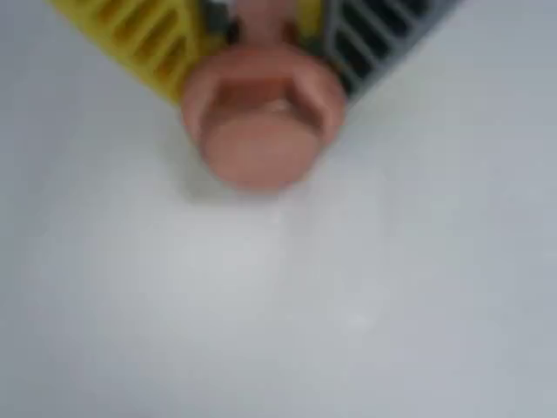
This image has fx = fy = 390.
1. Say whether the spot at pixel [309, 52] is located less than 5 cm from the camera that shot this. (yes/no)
no
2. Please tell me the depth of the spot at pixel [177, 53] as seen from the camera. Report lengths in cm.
Somewhere near 9.2 cm.
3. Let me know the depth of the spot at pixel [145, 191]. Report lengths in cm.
I'd say 12.4 cm.
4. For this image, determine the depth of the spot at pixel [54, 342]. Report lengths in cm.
The spot at pixel [54, 342] sits about 13.1 cm away.
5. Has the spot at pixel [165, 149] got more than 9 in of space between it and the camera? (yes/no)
no
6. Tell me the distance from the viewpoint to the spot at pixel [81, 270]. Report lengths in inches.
The depth is 5.0 in.
